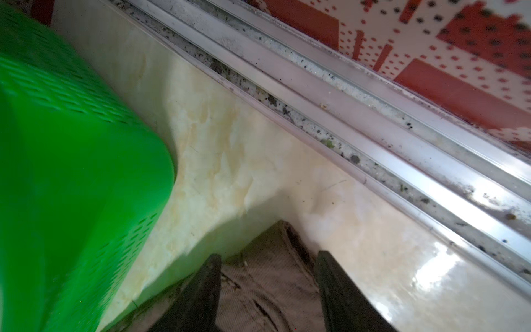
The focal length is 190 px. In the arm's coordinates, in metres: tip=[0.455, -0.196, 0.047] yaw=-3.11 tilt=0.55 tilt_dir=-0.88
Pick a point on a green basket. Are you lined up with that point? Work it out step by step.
Green basket: pixel (87, 172)
Spot straight below the gripper: (284, 242)
Error right in the image ≈ -0.074 m
Error up in the image ≈ 0.046 m
Image right, in the arm's axes = (cos(yaw), sin(yaw)) = (cos(-3.11), sin(-3.11)) = (-1.000, -0.032)
Image up, in the arm's axes = (-sin(yaw), cos(yaw)) = (0.032, -1.000)
Move = error right · image right + error up · image up = -0.074 · (-1.000, -0.032) + 0.046 · (0.032, -1.000) = (0.075, -0.044) m
Goal = tip + move = (0.455, -0.196) + (0.075, -0.044) = (0.530, -0.240) m
Distance to move = √(0.075² + (-0.044)²) = 0.087 m
Lined up (within 0.02 m)? 0.087 ≥ 0.02, so no
